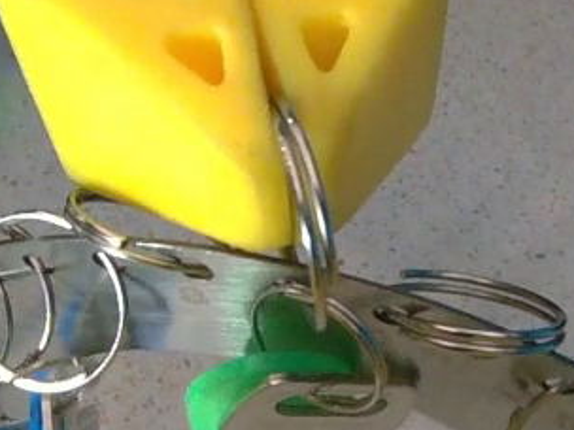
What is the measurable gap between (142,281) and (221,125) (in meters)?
0.039

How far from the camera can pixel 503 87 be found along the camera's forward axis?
0.477 meters

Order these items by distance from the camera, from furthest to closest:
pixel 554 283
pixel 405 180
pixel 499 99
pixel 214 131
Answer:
pixel 499 99, pixel 405 180, pixel 554 283, pixel 214 131

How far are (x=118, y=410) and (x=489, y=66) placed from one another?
33.0cm

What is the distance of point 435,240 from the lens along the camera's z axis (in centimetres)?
38.1

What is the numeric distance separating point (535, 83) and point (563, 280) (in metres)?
0.166

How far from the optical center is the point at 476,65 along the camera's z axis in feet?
1.614

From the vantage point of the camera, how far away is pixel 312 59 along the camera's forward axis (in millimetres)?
73

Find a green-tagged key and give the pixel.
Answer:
(282,412)

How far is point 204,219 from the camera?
7.6cm

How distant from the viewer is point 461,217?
39.4 centimetres

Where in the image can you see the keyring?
(301, 193)

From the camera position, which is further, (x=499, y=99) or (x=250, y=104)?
(x=499, y=99)

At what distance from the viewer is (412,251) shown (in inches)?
14.77

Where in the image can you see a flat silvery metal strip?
[486,400]

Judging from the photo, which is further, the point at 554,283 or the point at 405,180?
the point at 405,180

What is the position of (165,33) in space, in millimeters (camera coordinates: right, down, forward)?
(-11, -17, 69)

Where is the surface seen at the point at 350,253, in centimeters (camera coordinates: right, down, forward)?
(3.2, 2.0, 37.1)

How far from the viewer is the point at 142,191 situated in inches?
3.12
